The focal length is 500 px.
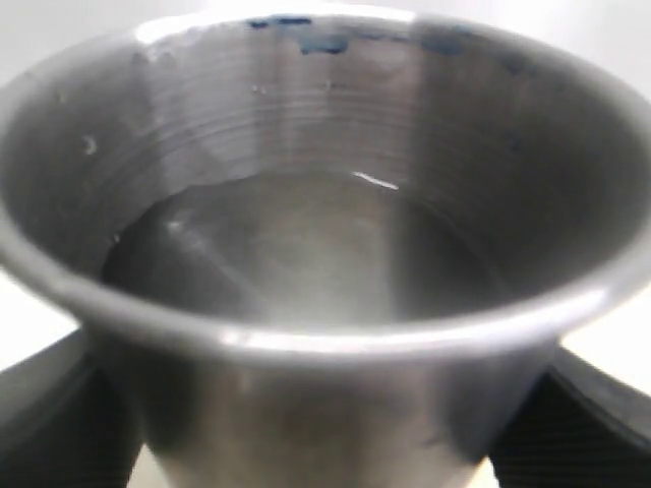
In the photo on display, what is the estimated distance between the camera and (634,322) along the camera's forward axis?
240 millimetres

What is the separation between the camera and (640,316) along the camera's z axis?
24.3 centimetres

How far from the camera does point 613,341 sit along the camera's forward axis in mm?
232

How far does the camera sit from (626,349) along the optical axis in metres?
0.229

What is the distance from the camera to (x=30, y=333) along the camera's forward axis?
8.20 inches
